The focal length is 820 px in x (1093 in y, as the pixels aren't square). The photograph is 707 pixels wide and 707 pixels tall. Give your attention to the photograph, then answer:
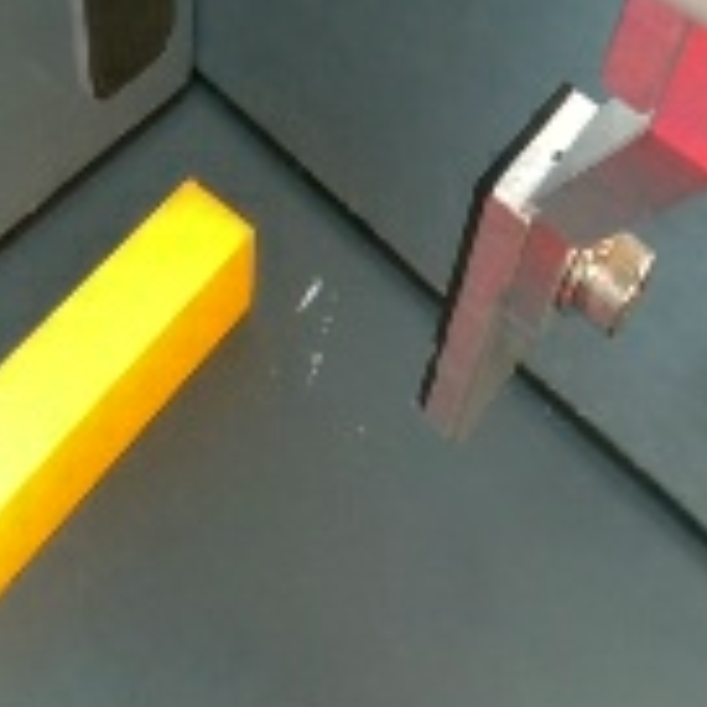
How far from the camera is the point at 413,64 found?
1.178 ft

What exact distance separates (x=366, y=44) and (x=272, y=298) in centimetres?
9.5

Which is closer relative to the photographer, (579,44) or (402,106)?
(579,44)

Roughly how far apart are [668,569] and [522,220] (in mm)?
258

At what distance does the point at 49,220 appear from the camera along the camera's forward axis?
380mm

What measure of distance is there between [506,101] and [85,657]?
23.0cm

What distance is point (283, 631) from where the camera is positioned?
0.301 metres

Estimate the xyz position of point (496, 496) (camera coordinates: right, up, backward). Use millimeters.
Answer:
(56, -43, -341)

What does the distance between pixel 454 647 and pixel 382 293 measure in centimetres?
12.9

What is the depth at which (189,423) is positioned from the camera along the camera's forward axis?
33.6cm

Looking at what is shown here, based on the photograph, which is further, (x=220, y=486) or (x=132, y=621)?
(x=220, y=486)

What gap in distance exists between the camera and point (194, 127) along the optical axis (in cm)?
42.3

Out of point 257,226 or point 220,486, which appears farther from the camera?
point 257,226

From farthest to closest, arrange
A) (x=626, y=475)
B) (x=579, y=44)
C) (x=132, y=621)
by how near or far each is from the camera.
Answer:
(x=626, y=475) > (x=579, y=44) > (x=132, y=621)

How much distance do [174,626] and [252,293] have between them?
126 millimetres

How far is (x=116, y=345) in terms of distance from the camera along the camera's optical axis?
30.6cm

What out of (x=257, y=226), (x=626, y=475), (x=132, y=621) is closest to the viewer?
(x=132, y=621)

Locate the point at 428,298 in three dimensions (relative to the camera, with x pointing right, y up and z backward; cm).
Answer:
(3.3, 1.9, -38.6)

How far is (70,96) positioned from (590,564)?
0.906ft

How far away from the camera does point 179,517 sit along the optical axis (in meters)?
0.316

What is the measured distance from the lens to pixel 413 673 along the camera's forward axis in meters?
0.301

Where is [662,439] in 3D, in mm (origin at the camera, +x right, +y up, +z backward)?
(121, -26, -345)

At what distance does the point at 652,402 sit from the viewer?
1.136 feet
